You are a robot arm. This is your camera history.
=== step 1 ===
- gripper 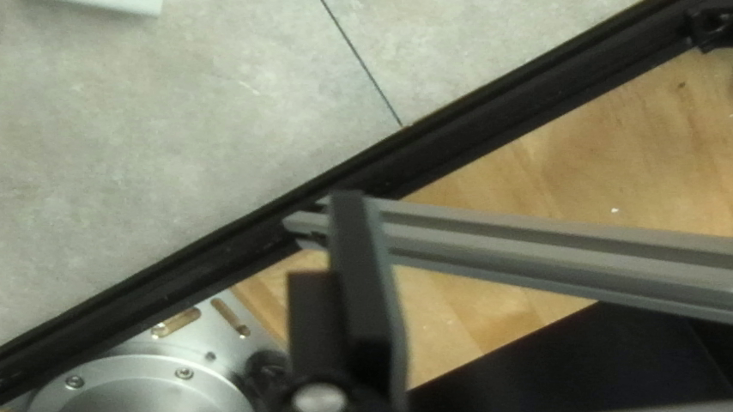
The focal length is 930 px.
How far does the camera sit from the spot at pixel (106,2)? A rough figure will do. 350 mm
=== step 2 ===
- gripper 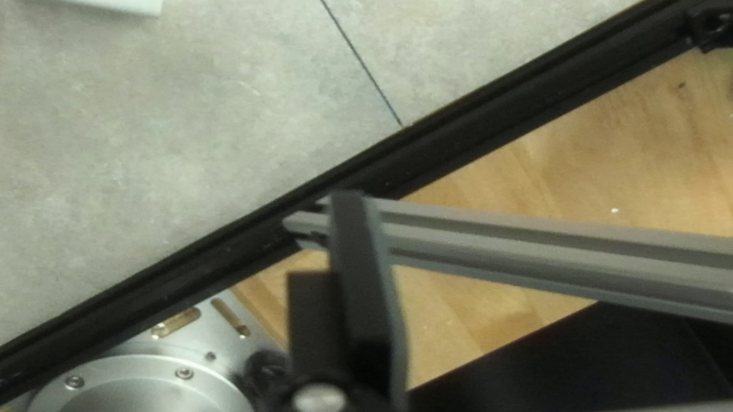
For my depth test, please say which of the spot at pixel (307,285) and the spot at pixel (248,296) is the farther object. the spot at pixel (248,296)
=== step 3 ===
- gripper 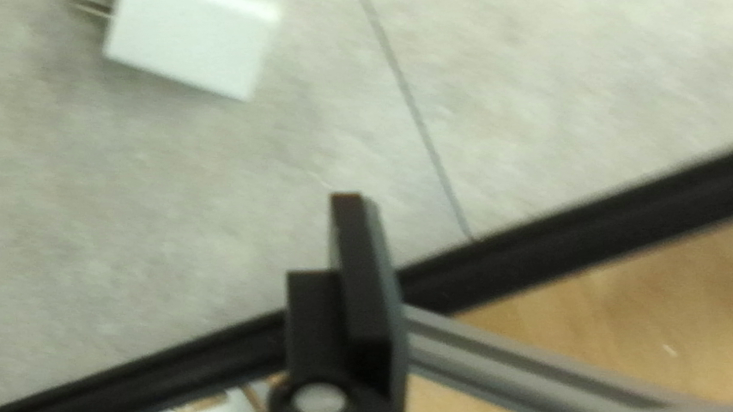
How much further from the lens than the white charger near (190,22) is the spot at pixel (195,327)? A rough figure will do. 102 mm
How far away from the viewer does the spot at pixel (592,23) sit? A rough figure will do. 346 mm
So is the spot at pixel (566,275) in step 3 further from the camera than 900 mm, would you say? nope
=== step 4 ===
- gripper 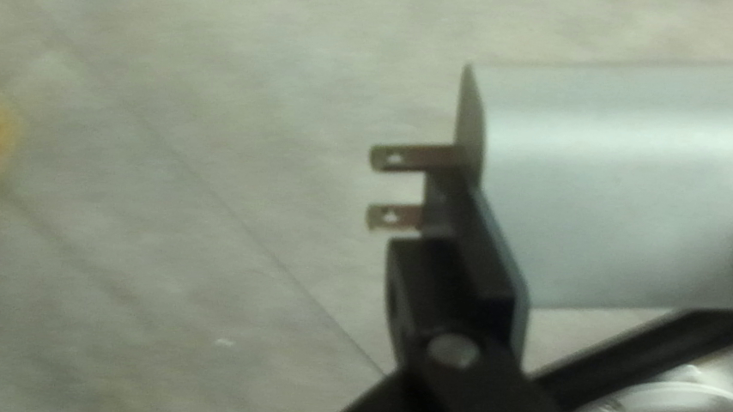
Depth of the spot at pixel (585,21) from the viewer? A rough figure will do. 399 mm
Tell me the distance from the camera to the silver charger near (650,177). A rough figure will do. 140 mm
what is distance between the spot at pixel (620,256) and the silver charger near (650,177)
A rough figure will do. 15 mm
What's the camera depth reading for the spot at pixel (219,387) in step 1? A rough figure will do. 490 mm
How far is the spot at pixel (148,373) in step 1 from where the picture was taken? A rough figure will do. 464 mm
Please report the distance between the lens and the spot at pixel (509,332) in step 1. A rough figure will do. 491 mm
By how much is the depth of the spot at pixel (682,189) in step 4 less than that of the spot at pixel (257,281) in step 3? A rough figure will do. 257 mm
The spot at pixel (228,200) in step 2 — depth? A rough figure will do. 418 mm
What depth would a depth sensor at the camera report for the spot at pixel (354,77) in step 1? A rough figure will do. 392 mm
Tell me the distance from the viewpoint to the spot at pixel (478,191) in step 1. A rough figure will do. 437 mm
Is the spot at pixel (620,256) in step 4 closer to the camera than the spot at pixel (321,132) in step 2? yep
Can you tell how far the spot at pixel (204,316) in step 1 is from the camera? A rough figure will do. 462 mm
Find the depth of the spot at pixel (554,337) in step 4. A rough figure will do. 504 mm
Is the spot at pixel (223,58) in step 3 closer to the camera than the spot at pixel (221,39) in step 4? yep
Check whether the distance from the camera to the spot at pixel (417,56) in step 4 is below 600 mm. yep
